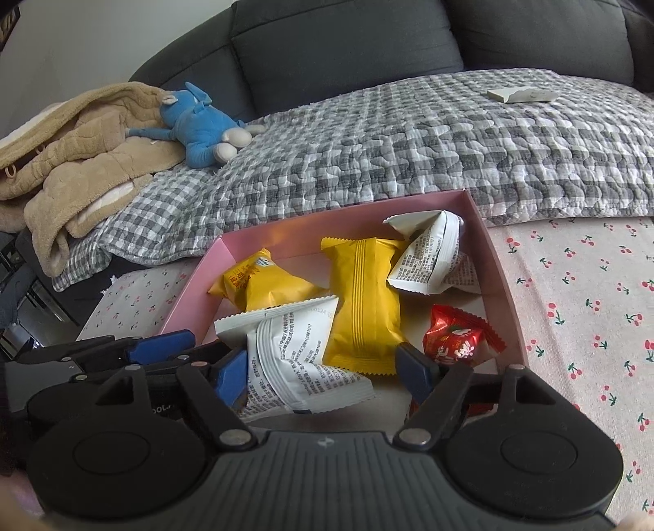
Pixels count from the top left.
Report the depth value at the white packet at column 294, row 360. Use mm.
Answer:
130 mm
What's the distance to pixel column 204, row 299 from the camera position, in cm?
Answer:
27 cm
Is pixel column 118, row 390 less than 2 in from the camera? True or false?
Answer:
false
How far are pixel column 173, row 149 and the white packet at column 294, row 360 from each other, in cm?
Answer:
74 cm
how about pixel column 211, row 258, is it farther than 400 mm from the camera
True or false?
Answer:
false
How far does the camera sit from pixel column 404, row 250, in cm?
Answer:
21 cm
